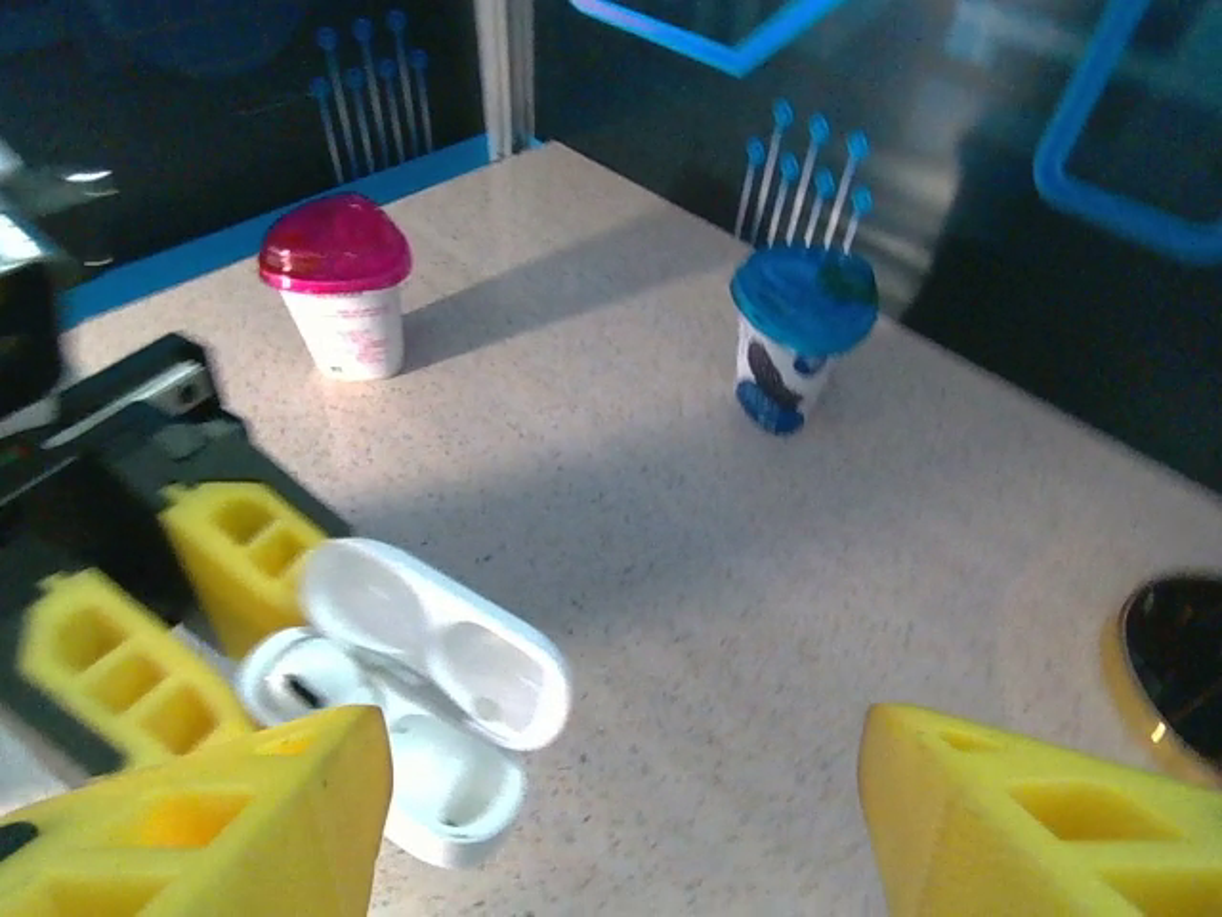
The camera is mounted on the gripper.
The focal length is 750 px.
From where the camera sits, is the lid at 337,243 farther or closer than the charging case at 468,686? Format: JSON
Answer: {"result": "farther"}
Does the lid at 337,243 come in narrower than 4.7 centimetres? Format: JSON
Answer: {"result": false}
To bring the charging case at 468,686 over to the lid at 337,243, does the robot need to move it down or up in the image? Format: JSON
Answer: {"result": "up"}
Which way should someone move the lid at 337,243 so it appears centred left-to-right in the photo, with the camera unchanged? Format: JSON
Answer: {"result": "right"}
